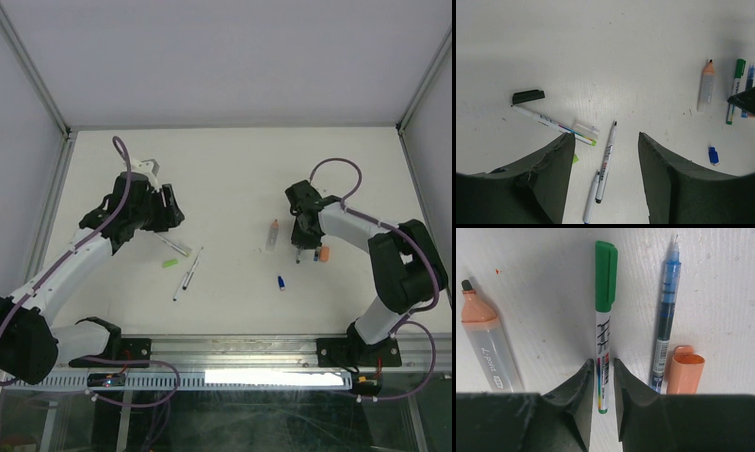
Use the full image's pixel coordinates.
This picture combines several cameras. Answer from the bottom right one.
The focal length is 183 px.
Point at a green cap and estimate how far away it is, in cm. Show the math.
Pixel: (605, 279)
Edge pixels: (606, 242), (606, 312)
Span in the image = 312 − 242 = 70 px
True span ≈ 4.1 cm
Distance from the camera = focal length × true span / span in the image = 183 × 4.1 / 70 = 10.7 cm
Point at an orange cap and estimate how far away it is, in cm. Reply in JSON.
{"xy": [685, 375], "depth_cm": 13.7}
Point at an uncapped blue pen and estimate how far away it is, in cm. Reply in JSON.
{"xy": [667, 321], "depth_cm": 12.6}
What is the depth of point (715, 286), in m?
0.121
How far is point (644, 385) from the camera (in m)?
0.092
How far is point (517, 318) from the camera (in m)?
0.132
